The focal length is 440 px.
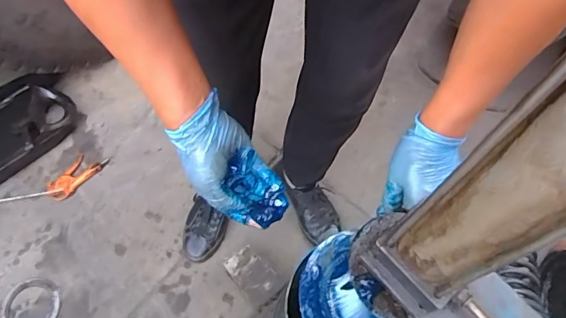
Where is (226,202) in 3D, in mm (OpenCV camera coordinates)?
(-62, 46, 476)

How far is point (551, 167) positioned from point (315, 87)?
576 mm

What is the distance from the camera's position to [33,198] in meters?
1.05

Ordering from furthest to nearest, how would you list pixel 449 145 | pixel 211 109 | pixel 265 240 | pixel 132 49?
pixel 265 240 → pixel 449 145 → pixel 211 109 → pixel 132 49

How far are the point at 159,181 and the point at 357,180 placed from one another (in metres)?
0.51

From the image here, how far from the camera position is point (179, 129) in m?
0.44

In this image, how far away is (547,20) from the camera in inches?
14.71

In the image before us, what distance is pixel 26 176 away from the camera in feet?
3.58

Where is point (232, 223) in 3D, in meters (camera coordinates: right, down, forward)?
(-0.124, 0.155, 1.071)

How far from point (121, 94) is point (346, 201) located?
0.70 m

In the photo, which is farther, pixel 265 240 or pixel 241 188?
pixel 265 240

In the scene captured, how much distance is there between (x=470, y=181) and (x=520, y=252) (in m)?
0.05

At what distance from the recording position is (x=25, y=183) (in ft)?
3.55

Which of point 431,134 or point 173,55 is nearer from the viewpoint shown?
point 173,55

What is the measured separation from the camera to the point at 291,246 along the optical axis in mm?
1061

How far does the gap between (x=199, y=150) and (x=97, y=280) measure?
71.0 centimetres

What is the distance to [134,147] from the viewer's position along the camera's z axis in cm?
115.0

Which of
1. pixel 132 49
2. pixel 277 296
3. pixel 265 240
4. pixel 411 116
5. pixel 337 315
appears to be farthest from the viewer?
pixel 411 116

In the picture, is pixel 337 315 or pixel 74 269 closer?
pixel 337 315

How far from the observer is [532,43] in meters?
0.39

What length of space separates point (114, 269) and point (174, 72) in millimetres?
752

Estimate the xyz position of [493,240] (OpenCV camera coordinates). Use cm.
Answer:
(13.0, 5.0, 28.5)

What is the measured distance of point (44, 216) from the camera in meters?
1.03
